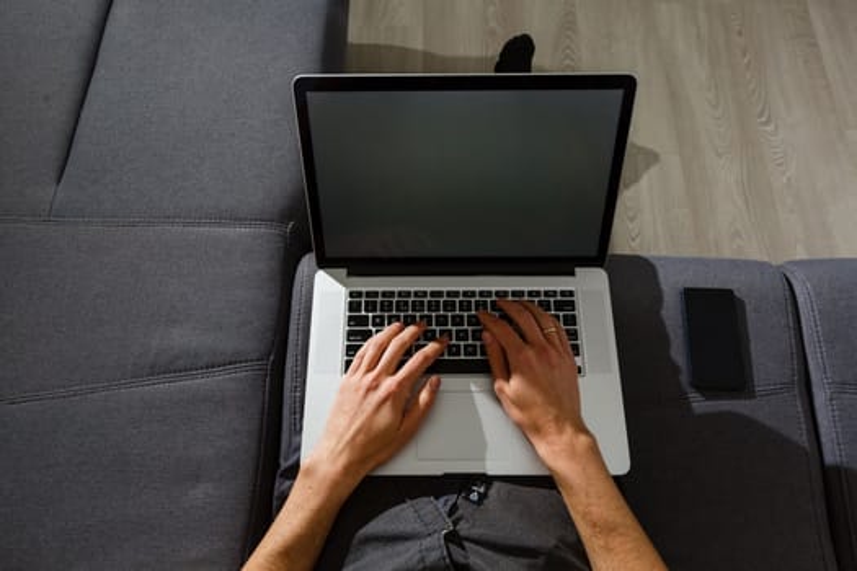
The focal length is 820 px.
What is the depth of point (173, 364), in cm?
99.5
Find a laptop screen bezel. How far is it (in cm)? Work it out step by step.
Pixel: (462, 87)
Edge pixels: (306, 175), (622, 159)
Apparent size = √((622 − 306)² + (175 − 159)²) = 316 px
Real size ≈ 33.1 cm
Depth = focal length × real size ÷ apparent size = 820 × 33.1 ÷ 316 = 85.9 cm
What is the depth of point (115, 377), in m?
0.984
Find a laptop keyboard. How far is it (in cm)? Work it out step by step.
Pixel: (451, 320)
Edge pixels: (348, 320), (577, 320)
Apparent size = 577 − 348 = 229 px
Real size ≈ 27.9 cm
Depth = focal length × real size ÷ apparent size = 820 × 27.9 ÷ 229 = 99.9 cm
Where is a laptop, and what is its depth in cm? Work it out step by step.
Pixel: (464, 240)
Edge pixels: (448, 77), (487, 472)
Apparent size = √((487 − 448)² + (472 − 77)²) = 397 px
Real size ≈ 46.3 cm
Depth = focal length × real size ÷ apparent size = 820 × 46.3 ÷ 397 = 95.6 cm
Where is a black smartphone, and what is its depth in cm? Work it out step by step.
Pixel: (714, 340)
Edge pixels: (706, 287), (723, 389)
Apparent size = √((723 − 706)² + (389 − 287)²) = 103 px
Real size ≈ 13.0 cm
Depth = focal length × real size ÷ apparent size = 820 × 13.0 ÷ 103 = 103.5 cm
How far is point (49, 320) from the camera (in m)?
1.006
